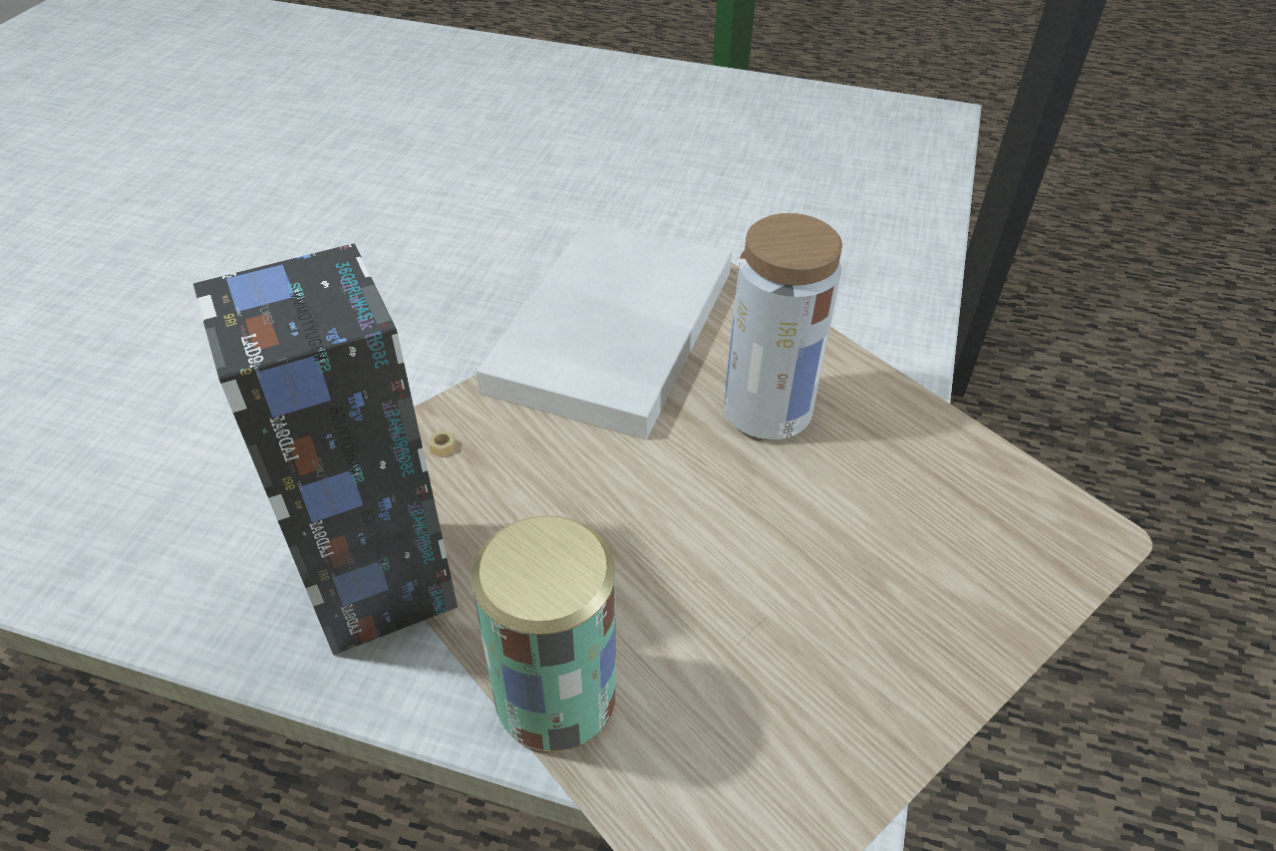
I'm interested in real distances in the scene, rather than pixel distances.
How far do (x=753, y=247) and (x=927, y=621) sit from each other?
24.4 cm

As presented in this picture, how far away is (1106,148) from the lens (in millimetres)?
2779

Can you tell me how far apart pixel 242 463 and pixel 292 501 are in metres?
0.22

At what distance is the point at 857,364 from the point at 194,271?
0.55m

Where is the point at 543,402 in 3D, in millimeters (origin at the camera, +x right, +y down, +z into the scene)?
(-67, -17, 668)

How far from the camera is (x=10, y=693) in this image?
1.52 meters

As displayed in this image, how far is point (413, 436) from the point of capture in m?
0.45

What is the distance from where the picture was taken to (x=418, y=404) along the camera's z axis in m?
0.68

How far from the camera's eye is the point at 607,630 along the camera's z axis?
0.44 m

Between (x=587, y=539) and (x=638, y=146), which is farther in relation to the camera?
(x=638, y=146)

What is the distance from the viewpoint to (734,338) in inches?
24.31

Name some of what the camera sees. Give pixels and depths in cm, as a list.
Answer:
- nut [440, 439]: 65.0 cm

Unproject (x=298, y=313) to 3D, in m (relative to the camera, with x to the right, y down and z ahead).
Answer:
(-0.148, -0.049, 0.412)

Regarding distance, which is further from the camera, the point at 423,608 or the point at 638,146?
the point at 638,146

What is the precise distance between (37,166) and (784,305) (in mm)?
755

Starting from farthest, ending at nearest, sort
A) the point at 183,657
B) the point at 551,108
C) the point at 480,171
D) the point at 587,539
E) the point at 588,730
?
the point at 551,108 → the point at 480,171 → the point at 183,657 → the point at 588,730 → the point at 587,539

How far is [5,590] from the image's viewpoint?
0.56 metres

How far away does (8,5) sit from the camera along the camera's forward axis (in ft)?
8.56
